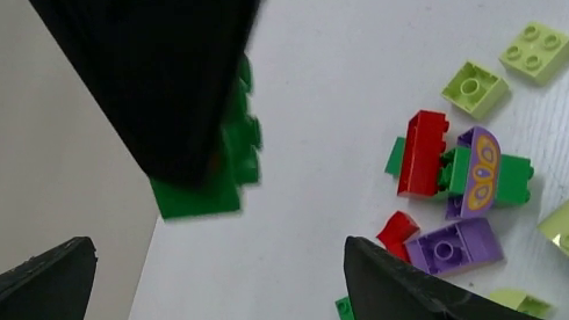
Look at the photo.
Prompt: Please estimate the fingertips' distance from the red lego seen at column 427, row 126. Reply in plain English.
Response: Distance from the fingertips to the red lego seen at column 427, row 126: 24.8cm.

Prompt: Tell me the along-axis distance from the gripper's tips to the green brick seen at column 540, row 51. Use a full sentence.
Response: The fingertips would come level with the green brick seen at column 540, row 51 after a forward move of 19.0cm.

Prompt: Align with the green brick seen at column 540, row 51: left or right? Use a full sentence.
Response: The green brick seen at column 540, row 51 lies to the gripper's right.

